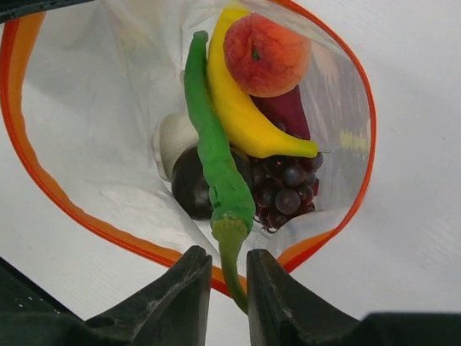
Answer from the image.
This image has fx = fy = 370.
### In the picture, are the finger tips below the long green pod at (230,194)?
Yes.

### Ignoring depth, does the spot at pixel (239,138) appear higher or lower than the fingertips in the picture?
Higher.

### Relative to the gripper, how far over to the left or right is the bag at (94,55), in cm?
14.2 cm left.

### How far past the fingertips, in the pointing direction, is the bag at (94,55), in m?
0.276 m.

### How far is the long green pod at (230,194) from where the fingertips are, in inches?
1.5 in.

